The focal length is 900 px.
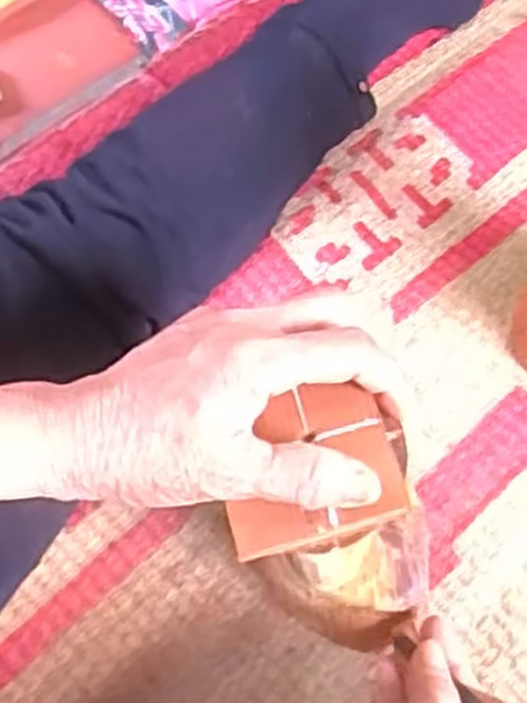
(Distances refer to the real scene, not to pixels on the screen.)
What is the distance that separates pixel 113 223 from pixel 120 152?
0.199ft

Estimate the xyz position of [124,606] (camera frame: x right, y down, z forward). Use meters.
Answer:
(-0.074, 0.135, 0.509)

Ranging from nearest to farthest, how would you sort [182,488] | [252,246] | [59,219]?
[182,488], [59,219], [252,246]

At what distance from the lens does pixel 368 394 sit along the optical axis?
1.210 feet

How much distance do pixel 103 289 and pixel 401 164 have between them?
23.4 centimetres

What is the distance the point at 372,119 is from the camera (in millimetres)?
607

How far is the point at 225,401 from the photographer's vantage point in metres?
0.343

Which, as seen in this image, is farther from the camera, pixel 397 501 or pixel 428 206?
pixel 428 206

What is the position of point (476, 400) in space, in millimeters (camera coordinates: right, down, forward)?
(127, 29, 537)

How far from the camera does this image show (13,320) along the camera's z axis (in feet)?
1.472

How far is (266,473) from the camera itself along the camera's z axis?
0.342 metres

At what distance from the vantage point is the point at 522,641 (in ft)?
1.591

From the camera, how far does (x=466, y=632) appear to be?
49.0 centimetres

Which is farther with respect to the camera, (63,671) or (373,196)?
(373,196)

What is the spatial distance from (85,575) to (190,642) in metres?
0.068

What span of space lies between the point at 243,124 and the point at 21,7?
0.827 ft

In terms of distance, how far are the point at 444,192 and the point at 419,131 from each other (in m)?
0.048

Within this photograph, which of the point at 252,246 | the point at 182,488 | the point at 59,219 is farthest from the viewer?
the point at 252,246

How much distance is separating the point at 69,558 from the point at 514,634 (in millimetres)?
243

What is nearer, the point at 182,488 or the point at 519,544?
the point at 182,488

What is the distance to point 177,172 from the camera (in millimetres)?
515

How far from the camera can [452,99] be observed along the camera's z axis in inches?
24.04

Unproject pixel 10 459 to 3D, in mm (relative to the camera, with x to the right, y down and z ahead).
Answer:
(-91, 38, 342)
